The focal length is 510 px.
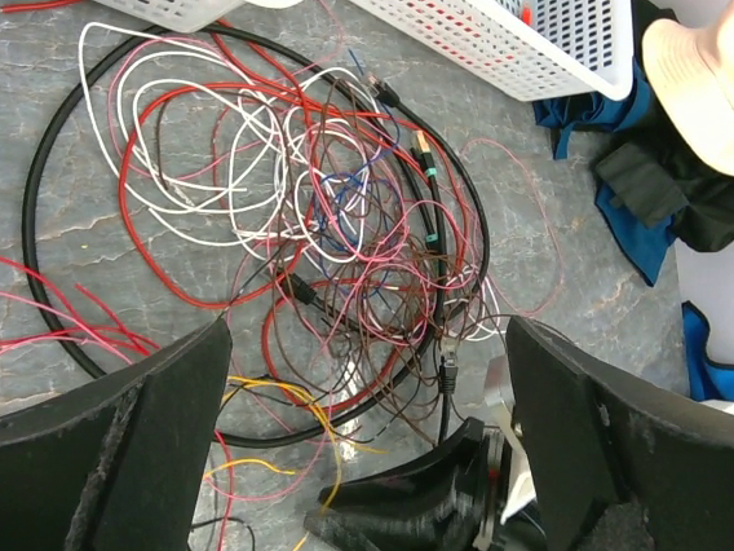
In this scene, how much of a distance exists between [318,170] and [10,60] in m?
0.194

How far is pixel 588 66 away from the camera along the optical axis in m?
0.502

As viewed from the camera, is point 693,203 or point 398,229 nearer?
point 398,229

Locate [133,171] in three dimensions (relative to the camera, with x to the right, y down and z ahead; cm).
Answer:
(-14.3, -6.4, 30.9)

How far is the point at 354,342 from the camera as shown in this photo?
15.01 inches

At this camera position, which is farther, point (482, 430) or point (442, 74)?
point (442, 74)

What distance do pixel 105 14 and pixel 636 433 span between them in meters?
0.361

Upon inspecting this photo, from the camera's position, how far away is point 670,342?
0.696 meters

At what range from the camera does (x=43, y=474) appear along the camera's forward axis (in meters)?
0.065

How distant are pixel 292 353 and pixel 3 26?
0.256 meters

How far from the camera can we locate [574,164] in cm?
61.2

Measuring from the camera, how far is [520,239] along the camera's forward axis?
526mm

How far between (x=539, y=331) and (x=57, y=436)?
10.3 cm

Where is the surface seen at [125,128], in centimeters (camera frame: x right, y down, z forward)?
(-14.8, -9.0, 30.9)

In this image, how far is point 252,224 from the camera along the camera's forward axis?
348 mm

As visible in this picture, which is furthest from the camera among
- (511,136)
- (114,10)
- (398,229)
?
(511,136)

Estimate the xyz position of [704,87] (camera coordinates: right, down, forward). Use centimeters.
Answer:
(38.7, -21.5, 56.5)

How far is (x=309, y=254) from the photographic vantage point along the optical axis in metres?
0.368

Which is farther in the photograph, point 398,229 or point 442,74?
point 442,74

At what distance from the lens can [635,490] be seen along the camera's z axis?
0.077m

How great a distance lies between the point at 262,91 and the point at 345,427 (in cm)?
25.2

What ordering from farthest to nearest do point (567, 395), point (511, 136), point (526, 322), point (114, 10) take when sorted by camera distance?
1. point (511, 136)
2. point (114, 10)
3. point (526, 322)
4. point (567, 395)

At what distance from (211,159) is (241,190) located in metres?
0.028
